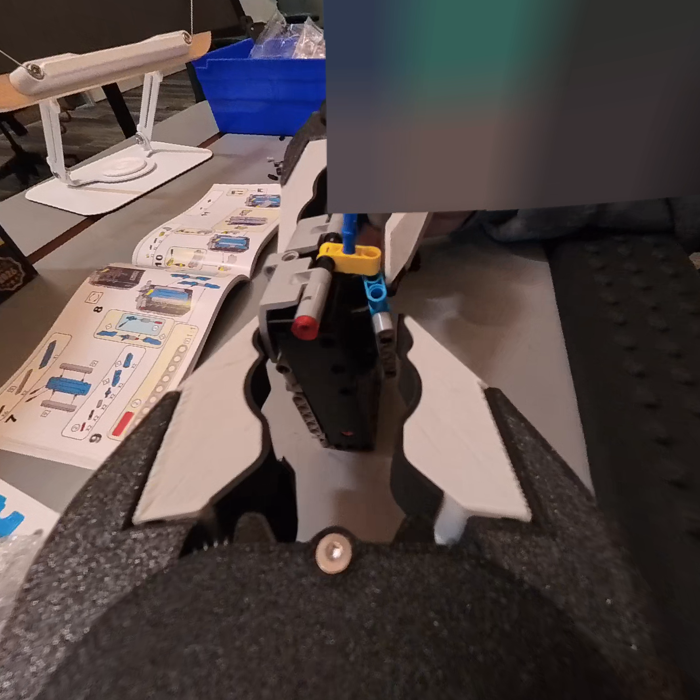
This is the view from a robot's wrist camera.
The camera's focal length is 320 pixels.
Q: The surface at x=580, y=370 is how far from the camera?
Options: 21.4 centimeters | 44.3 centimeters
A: 21.4 centimeters
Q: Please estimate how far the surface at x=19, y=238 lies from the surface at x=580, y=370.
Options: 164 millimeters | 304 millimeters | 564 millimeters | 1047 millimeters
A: 564 millimeters
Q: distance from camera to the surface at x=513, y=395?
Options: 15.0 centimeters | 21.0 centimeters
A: 21.0 centimeters
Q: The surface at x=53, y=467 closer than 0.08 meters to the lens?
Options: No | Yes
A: No
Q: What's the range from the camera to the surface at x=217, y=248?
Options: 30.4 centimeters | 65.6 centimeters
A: 30.4 centimeters
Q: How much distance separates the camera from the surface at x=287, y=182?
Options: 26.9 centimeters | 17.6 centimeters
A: 17.6 centimeters
